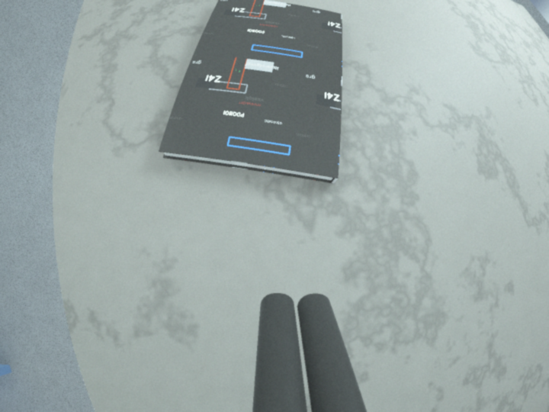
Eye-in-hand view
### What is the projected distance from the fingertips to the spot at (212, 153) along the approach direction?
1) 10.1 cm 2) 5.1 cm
1)

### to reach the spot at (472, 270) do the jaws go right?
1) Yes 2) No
1)

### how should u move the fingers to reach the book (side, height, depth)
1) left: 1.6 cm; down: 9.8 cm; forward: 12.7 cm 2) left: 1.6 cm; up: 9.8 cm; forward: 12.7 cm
2)

